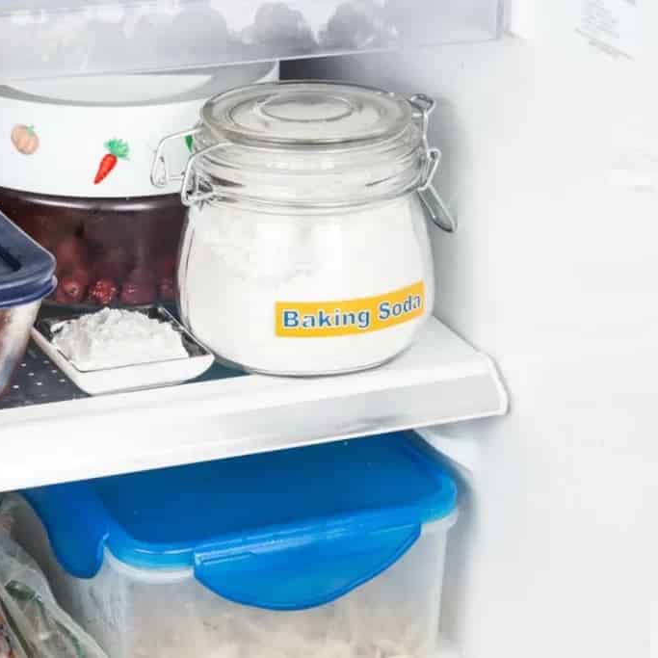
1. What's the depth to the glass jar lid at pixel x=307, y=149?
It's 897 mm away.
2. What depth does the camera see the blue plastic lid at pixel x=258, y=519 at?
The depth is 963 mm.
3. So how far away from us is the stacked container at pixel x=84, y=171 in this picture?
Looks like 956 mm.
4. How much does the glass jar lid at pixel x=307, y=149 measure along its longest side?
It's 111 mm long.
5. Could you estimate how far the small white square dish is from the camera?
About 923 mm.
